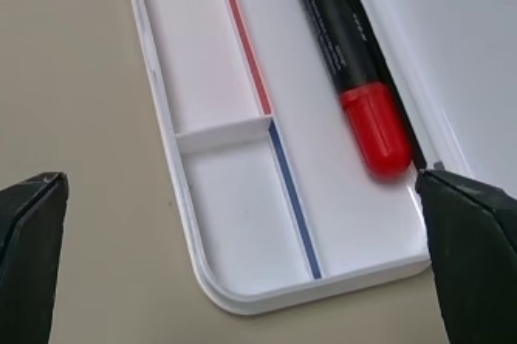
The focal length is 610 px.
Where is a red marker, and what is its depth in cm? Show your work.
Pixel: (366, 96)
Edge pixels: (320, 49), (362, 32)
Size in pixels = √((362 − 320)² + (49 − 32)²) = 45 px
Physical size ≈ 1.7 cm
Distance from the camera = focal length × physical size / size in pixels = 610 × 1.7 / 45 = 23.0 cm
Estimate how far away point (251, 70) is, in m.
0.235
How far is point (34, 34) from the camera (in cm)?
25.0
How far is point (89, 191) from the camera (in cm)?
22.2
